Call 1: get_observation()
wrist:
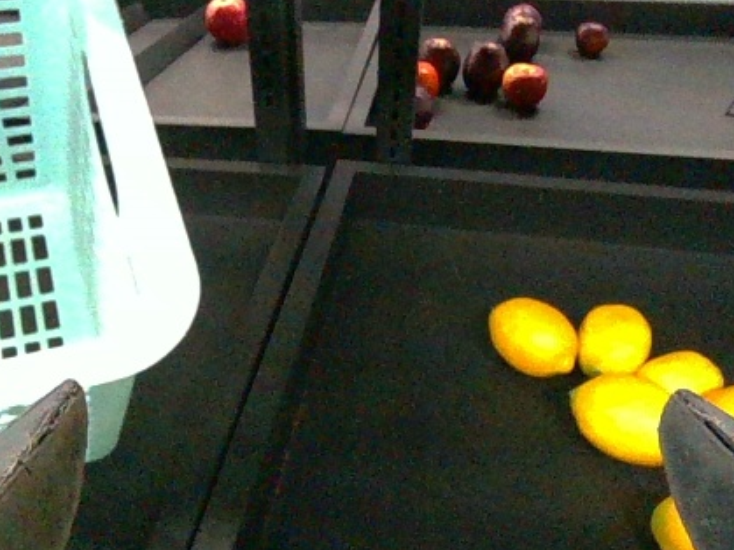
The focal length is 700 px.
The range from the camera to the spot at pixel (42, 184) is 49.9 cm.
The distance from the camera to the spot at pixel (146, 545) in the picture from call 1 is 45.9 cm.
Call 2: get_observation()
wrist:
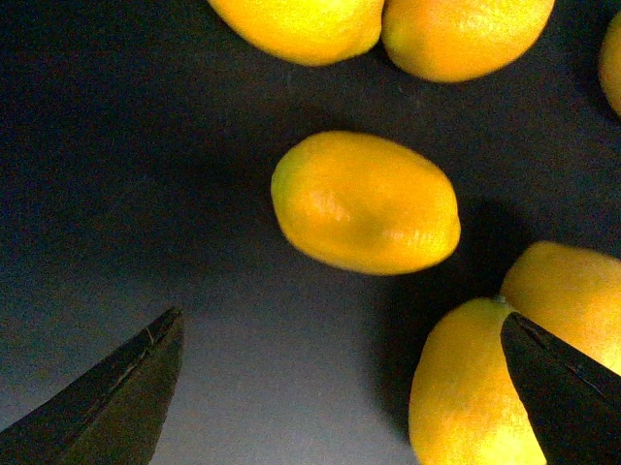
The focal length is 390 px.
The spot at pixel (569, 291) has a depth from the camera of 16.1 cm.
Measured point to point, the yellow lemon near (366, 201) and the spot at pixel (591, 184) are 17.4 cm apart.
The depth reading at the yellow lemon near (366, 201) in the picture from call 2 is 14.0 cm.
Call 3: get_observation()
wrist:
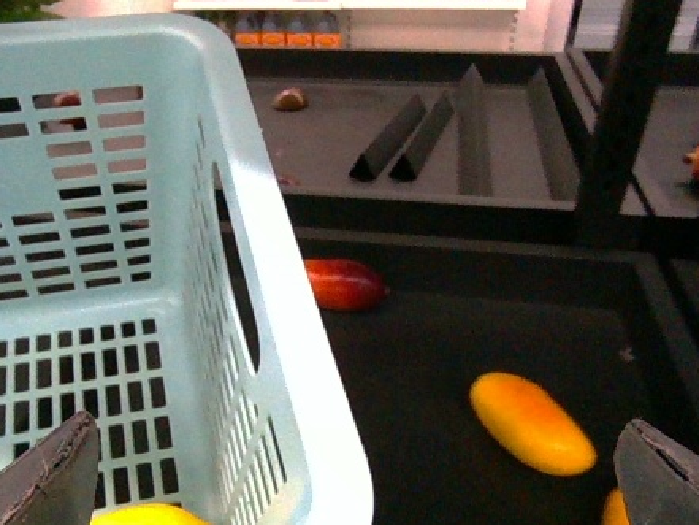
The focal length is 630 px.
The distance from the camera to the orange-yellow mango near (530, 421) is 56.8 cm.
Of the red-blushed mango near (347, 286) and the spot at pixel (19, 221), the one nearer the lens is the spot at pixel (19, 221).
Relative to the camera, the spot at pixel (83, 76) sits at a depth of 31.2 cm.
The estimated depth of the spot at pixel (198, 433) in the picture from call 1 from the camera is 52.5 cm.
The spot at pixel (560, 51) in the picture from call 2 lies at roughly 23.4 cm from the camera.
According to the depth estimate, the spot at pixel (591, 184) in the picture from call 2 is 22.9 cm from the camera.
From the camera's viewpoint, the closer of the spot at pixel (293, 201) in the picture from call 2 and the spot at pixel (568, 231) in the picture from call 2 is the spot at pixel (293, 201) in the picture from call 2.
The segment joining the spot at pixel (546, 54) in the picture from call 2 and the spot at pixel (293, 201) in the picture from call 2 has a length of 19.7 cm.
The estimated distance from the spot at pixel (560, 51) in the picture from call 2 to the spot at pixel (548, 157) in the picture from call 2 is 6.9 cm.
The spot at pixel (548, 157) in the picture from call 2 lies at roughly 22.3 cm from the camera.
